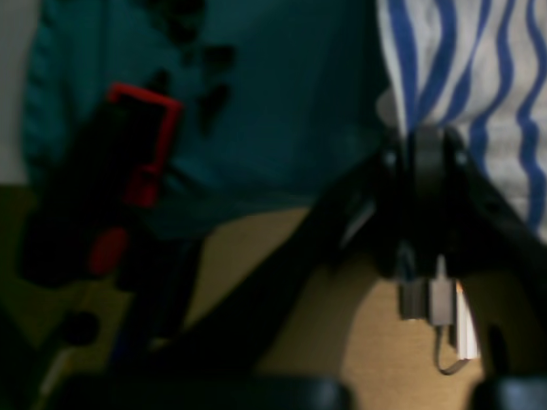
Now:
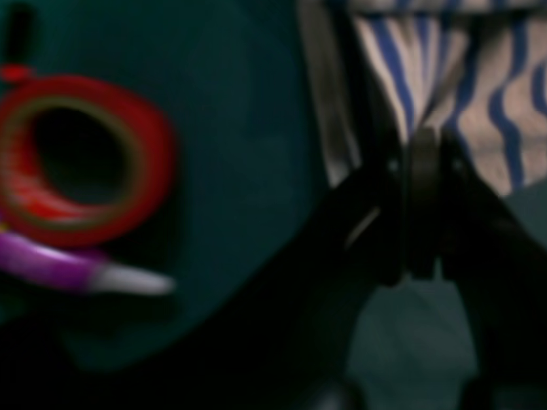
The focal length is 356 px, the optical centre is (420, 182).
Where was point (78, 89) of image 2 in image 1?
out of view
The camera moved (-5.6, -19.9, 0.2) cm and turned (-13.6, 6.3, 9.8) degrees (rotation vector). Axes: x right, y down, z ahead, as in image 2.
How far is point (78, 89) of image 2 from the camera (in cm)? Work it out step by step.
Match in image 1: out of view, so can't triangulate
Depth ≈ 9.5 cm
